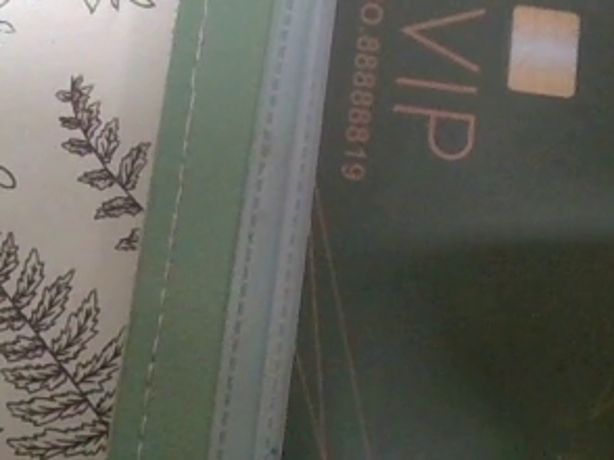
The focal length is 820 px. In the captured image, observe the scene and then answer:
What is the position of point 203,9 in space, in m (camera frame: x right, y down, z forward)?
(-0.013, -0.028, 0.101)

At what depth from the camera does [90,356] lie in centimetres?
10.5

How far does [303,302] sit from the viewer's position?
0.315ft

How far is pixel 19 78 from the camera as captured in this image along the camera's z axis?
0.108 m

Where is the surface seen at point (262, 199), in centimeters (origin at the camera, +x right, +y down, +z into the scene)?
(-0.5, -0.4, 9.8)

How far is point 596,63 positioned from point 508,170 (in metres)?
0.018

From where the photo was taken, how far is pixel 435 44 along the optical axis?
0.099 metres

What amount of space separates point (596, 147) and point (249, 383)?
5.0 cm

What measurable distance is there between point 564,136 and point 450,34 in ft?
0.062

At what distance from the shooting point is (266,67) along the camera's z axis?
0.099 m

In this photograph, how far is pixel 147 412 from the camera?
9.6 cm

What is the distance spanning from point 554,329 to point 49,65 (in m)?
0.073

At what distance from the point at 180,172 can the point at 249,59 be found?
16 mm

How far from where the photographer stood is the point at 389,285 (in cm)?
9.6

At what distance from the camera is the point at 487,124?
0.098 m

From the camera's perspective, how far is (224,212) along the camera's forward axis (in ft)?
0.321

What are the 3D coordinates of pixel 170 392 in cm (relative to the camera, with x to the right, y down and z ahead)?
(-1.6, 1.8, 9.6)
